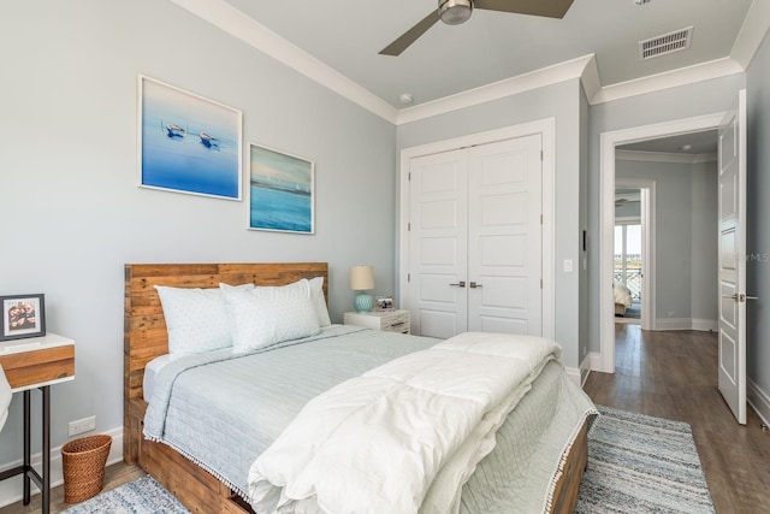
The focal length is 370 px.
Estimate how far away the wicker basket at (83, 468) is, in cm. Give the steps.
Edges: (87, 435), (87, 500)
Actual size ≈ 30.9 cm
Apparent size = 500 − 435 = 65 px
Distance from the camera = focal length × actual size / apparent size = 370 × 30.9 / 65 = 175.9 cm
